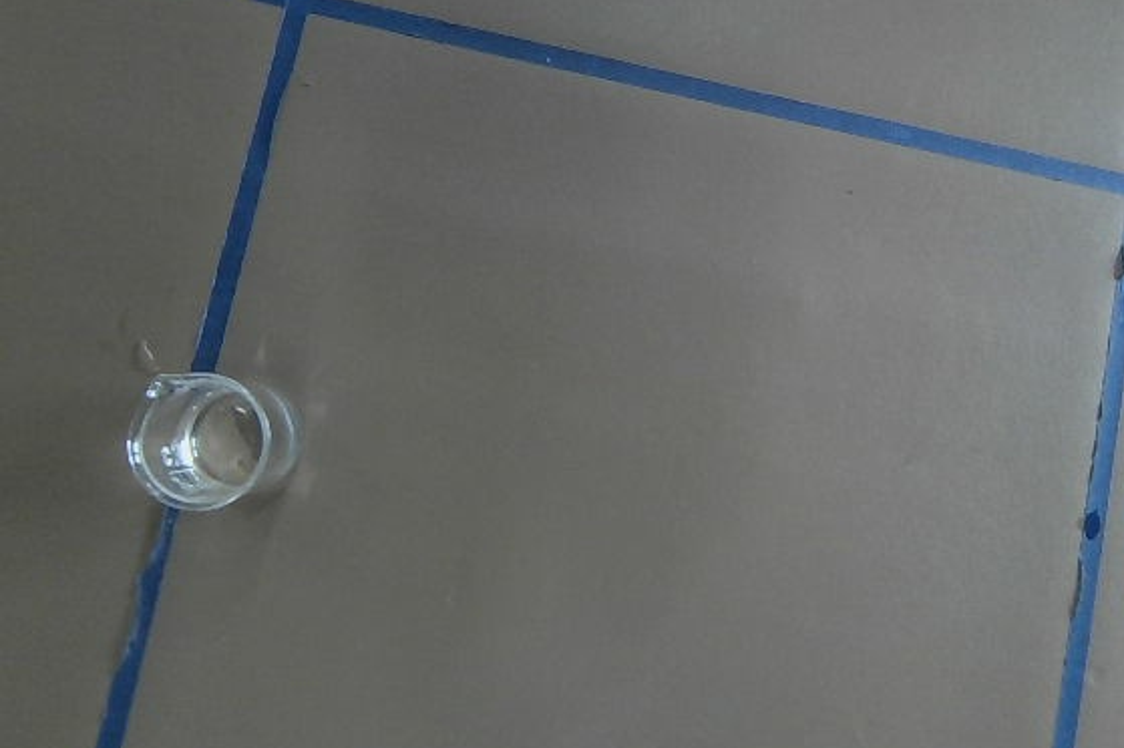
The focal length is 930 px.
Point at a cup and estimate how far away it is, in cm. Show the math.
Location: (212, 439)
Edges: (127, 441), (298, 441)
Apparent size = 298 − 127 = 171 px
Actual size ≈ 7.1 cm
Distance = focal length × actual size / apparent size = 930 × 7.1 / 171 = 38.6 cm
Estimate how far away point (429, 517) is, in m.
0.40
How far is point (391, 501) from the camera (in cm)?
39.9
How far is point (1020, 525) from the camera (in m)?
0.42
